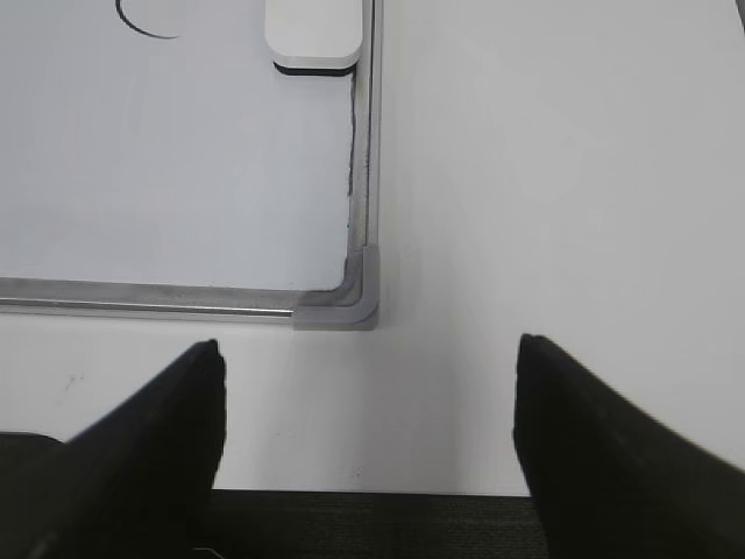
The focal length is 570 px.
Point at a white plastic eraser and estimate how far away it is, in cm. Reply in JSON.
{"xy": [314, 35], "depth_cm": 36.5}
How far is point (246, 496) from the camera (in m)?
0.286
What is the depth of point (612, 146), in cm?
37.3
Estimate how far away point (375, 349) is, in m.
0.316
